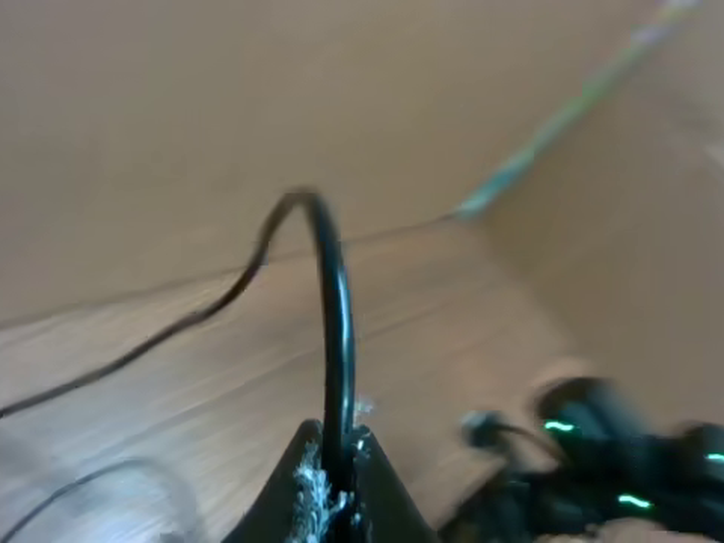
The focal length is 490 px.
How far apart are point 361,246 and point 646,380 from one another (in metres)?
0.65

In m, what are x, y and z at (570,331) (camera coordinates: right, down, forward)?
(0.456, 0.131, 1.089)

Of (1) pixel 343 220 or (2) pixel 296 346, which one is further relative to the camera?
(1) pixel 343 220

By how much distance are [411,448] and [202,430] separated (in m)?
0.29

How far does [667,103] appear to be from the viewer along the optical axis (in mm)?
890

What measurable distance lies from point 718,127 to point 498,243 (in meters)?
0.46

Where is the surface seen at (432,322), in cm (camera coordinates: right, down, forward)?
(12.2, 8.9, 86.9)

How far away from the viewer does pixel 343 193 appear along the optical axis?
0.73 m

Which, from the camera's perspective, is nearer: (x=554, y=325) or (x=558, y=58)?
(x=558, y=58)

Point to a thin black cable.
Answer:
[335, 317]

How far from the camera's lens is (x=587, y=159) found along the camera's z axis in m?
0.99

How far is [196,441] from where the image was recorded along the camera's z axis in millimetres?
531

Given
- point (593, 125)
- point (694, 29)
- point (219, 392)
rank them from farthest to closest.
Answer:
point (593, 125) > point (694, 29) > point (219, 392)

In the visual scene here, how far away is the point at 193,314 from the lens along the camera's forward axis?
626 mm

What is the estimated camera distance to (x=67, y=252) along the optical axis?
46.6 cm

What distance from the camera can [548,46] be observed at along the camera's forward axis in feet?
2.38

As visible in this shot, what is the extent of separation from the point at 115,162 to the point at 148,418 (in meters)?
0.28

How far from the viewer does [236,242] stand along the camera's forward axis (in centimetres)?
64.9
